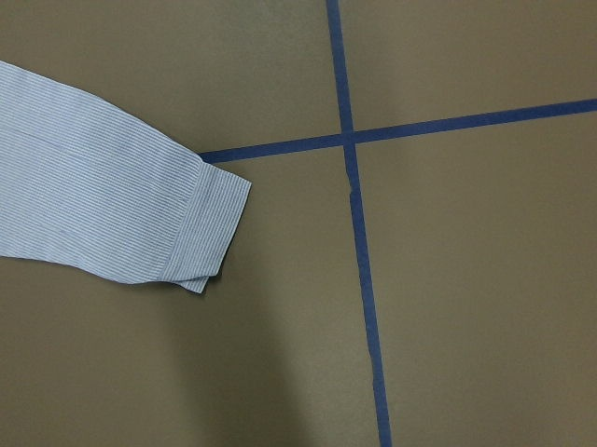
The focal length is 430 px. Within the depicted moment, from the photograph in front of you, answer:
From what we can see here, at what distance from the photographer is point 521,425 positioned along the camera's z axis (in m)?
0.36

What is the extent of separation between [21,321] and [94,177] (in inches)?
5.53

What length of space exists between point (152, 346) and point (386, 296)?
203 millimetres

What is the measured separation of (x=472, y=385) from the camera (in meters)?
0.36

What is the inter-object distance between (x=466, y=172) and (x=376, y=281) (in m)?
0.12

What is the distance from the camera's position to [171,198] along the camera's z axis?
360 millimetres

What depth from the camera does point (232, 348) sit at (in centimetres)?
36.6

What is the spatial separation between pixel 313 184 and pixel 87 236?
19.6cm

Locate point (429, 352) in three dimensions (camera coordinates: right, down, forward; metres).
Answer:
(0.109, 0.109, 0.361)

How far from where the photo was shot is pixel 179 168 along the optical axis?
1.176ft

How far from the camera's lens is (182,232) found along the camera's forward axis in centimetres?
36.1

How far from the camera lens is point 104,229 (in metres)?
0.36

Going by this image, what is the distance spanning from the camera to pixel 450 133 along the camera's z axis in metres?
0.36

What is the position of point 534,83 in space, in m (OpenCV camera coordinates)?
(0.193, -0.114, 0.352)

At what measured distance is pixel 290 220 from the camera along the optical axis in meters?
0.36

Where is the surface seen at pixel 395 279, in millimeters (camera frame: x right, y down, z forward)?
(80, 48, 360)

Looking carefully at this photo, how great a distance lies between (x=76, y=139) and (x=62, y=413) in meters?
0.24

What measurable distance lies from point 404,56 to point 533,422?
32.4 centimetres
